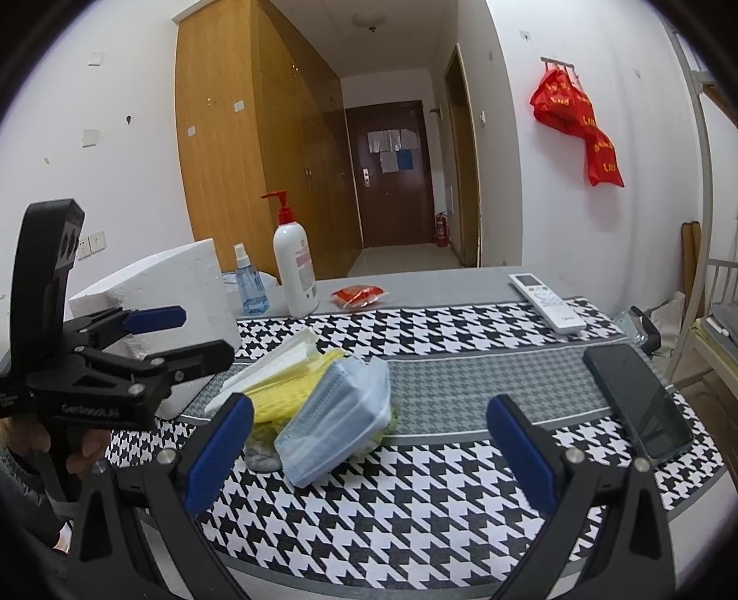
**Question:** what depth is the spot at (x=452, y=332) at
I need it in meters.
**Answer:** 0.343 m.

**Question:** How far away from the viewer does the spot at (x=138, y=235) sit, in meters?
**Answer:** 1.038 m.

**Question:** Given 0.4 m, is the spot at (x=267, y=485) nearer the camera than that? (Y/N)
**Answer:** Y.

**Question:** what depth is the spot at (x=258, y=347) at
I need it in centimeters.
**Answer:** 37.2 cm.

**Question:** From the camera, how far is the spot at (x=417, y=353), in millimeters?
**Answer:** 314 mm.

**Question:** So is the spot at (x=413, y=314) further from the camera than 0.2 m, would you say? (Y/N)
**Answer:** Y.

